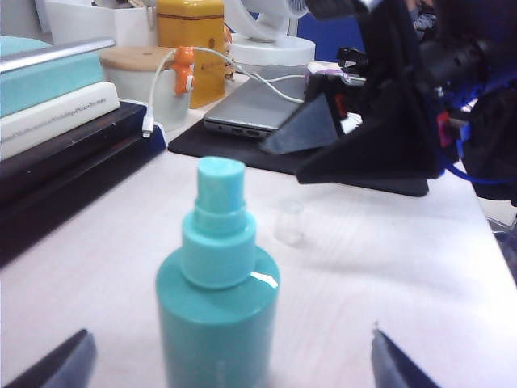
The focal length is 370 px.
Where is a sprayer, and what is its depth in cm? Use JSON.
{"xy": [219, 300], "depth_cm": 12.7}
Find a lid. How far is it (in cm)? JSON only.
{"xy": [288, 224], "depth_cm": 28.5}
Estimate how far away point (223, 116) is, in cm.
41.1
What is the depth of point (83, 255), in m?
0.240
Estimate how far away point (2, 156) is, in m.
0.246
